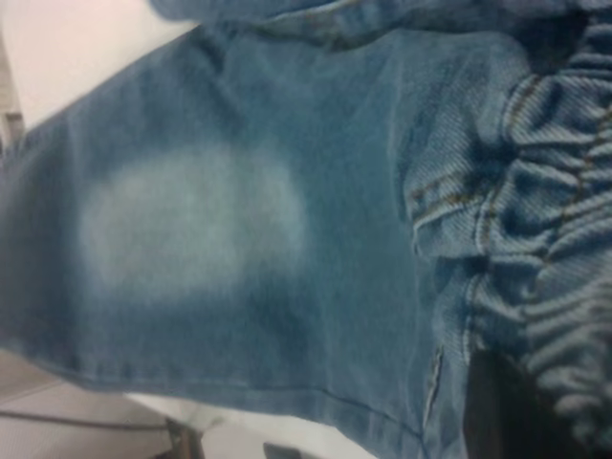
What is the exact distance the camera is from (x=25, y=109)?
79.2 centimetres

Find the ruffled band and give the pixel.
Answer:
(551, 248)

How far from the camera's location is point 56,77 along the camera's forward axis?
25.07 inches
